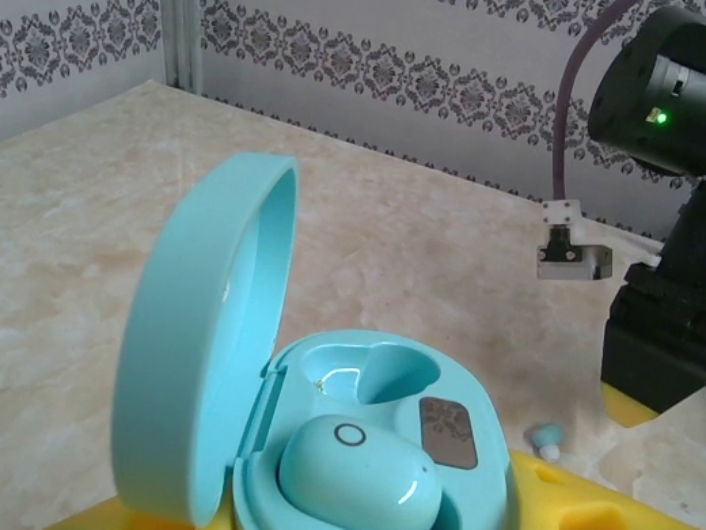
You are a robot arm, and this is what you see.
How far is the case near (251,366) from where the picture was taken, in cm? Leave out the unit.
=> 8.9
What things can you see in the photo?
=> An open turquoise earbud case with an earbud in it, a small blue and white object on the table, yellow gripper fingers, and part of a black robot arm with a cable.
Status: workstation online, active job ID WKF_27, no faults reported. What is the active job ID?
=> WKF_27
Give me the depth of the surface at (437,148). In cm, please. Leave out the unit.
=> 72.3
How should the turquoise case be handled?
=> Gently, without straining the lid hinge.
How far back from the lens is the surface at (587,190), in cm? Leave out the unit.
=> 67.5
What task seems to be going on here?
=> Handling an open earbud case, perhaps to load or unload earbuds.
